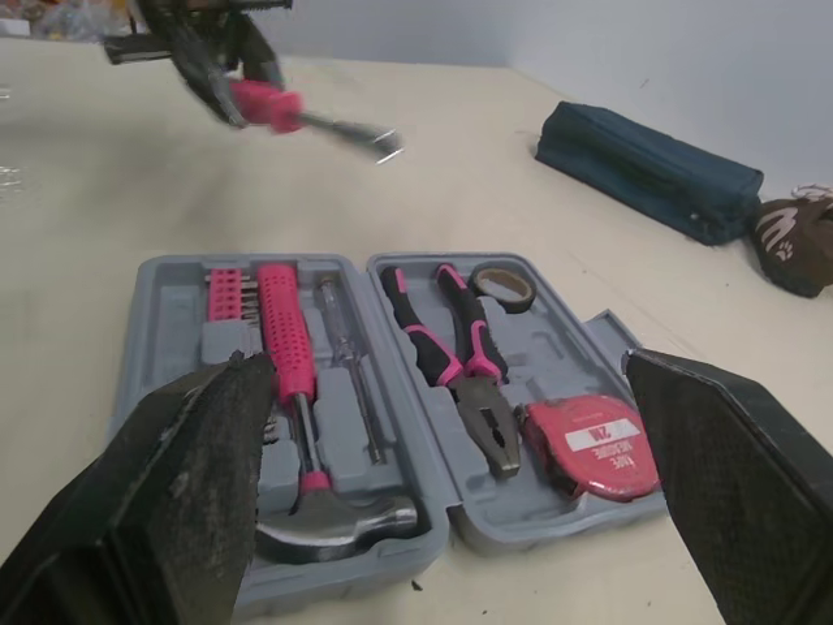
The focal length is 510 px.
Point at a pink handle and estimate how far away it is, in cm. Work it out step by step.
Position in the image: (284, 326)
Edges: (264, 338), (306, 329)
Span in the image = sqrt((306 - 264)^2 + (338 - 329)^2) = 43 px
Real span ≈ 2.1 cm
Depth = focal length * real span / span in the image = 510 * 2.1 / 43 = 24.9 cm
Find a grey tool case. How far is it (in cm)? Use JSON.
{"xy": [560, 357], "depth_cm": 29.1}
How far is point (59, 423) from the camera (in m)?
0.204
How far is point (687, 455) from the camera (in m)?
0.078
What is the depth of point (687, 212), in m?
0.512
